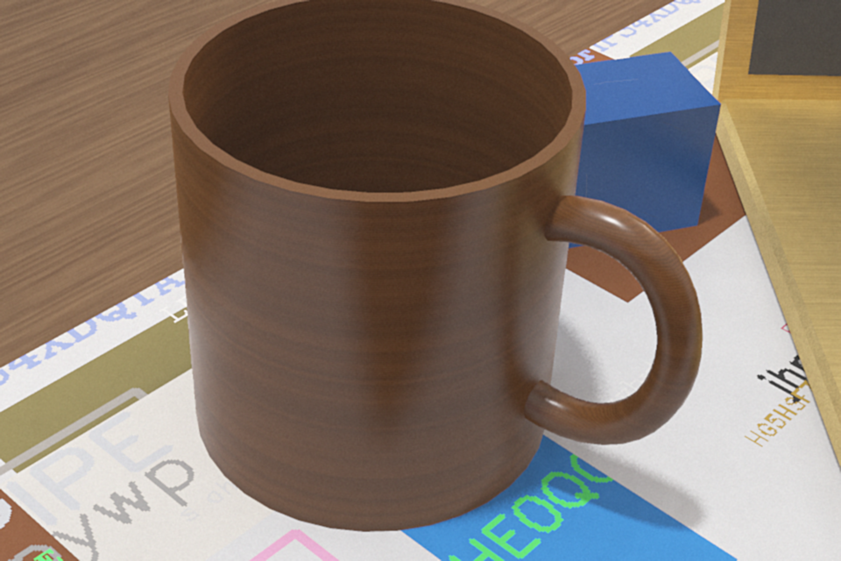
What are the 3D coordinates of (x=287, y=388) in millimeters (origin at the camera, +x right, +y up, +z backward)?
(-29, -24, -300)

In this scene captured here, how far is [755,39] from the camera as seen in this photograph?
0.45 meters

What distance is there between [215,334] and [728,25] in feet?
0.75

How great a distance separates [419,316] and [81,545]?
10.0 centimetres

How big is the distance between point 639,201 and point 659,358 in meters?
0.12

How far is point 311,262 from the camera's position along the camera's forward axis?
27.6 cm

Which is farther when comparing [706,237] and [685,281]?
[706,237]

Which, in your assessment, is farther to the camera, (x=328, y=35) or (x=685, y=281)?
(x=328, y=35)

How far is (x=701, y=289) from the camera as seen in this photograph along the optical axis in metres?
0.40

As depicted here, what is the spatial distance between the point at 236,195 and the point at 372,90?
85 millimetres

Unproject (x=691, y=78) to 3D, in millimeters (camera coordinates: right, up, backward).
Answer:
(81, 60, -410)

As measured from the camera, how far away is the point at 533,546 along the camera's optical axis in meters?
0.32

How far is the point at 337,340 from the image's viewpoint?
287 mm

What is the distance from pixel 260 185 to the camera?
0.885 ft

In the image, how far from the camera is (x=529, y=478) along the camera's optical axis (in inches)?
13.33

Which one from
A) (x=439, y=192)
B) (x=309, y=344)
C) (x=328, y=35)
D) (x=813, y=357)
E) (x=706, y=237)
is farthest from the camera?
(x=706, y=237)

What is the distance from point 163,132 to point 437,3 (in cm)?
158.9

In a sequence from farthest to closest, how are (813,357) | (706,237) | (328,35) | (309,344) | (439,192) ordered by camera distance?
(706,237)
(813,357)
(328,35)
(309,344)
(439,192)

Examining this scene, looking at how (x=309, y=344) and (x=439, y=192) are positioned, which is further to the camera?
(x=309, y=344)

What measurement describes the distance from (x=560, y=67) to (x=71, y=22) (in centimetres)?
192.2

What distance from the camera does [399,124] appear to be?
0.36 metres

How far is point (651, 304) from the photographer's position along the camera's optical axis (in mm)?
289

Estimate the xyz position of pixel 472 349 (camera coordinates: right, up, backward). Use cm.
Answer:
(1.1, -1.5, -29.5)
